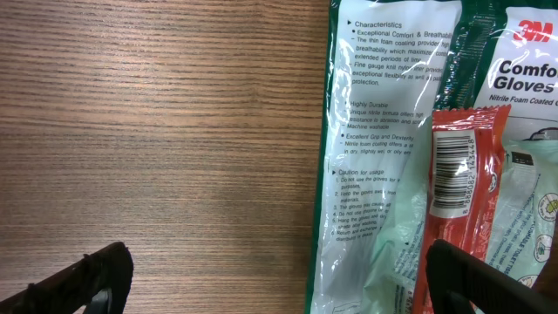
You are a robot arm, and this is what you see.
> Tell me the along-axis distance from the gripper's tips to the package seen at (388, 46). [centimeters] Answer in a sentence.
The remaining forward travel before the fingers are even with the package seen at (388, 46) is 6.2 centimeters.
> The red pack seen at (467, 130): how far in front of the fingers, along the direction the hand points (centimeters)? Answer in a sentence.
Ignoring sideways offset, the red pack is ahead of the fingertips along the gripper's pointing direction by 2.3 centimeters.
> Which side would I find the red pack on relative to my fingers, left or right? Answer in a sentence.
Measured against the claw, the red pack lies right.
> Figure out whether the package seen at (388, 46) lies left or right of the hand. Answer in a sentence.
To bring the tool in line with the package seen at (388, 46), nudge it right.
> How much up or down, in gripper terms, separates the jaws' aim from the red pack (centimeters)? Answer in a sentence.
The gripper's vertical error to the red pack, expressed in its own frame, is 3.7 centimeters up.
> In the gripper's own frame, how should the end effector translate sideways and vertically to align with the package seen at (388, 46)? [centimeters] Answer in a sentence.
The in-plane displacement from the gripper axis to the package seen at (388, 46) amounts to 4.8 centimeters right and 6.2 centimeters up.
